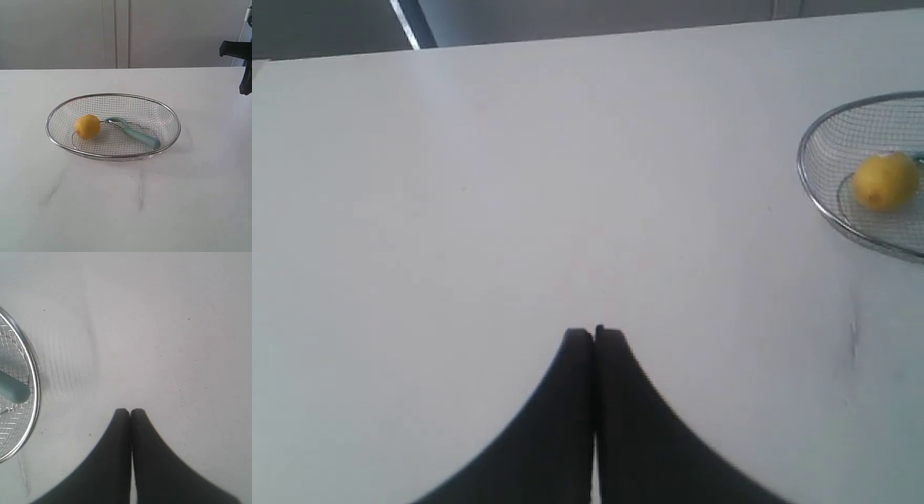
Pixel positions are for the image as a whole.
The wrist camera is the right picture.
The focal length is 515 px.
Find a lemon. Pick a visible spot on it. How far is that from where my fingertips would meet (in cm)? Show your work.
Where the fingertips would meet: at (593, 366), depth ≈ 12.0 cm
Lemon: at (884, 182), depth ≈ 49.8 cm
Forward = object depth − fingertip depth = 49.8 − 12.0 = 37.8 cm
Right of the fingertips ≈ 28.3 cm
Down from the fingertips ≈ -7.6 cm
Total distance = √(forward² + right² + down²) = √(37.8² + 28.3² + (-7.6)²) = 47.8 cm
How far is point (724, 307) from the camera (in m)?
0.511
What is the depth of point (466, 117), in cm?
72.2
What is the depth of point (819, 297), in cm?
50.3
